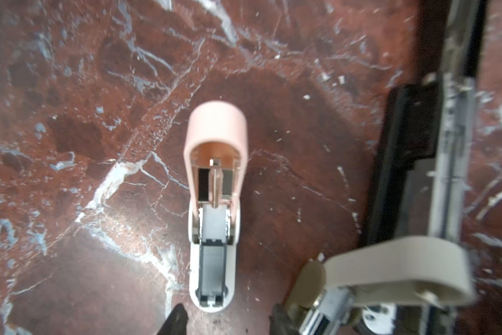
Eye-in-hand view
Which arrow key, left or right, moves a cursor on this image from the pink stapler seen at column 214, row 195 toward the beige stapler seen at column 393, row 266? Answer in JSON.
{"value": "right"}
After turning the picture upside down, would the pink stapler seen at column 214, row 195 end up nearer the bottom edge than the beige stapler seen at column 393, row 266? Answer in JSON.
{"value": "yes"}
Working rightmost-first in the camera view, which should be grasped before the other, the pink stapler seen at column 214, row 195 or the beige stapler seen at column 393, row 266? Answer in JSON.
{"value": "the beige stapler"}
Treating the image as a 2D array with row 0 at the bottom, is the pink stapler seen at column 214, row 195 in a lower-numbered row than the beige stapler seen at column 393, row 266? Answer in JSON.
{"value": "no"}
